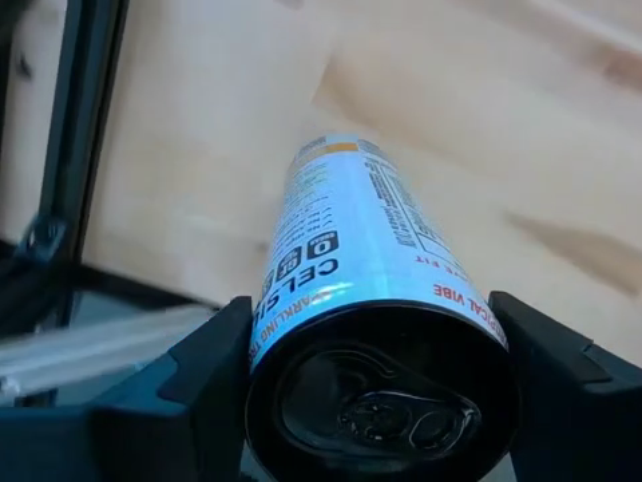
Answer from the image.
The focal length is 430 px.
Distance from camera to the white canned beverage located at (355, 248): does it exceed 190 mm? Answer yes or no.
No.
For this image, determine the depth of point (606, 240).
27.7 cm.
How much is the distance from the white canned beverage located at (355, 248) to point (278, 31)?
18.0 cm.
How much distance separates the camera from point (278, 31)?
22.5 cm.
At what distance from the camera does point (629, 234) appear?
27.5 cm.
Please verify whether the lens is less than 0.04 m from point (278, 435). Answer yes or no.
No.
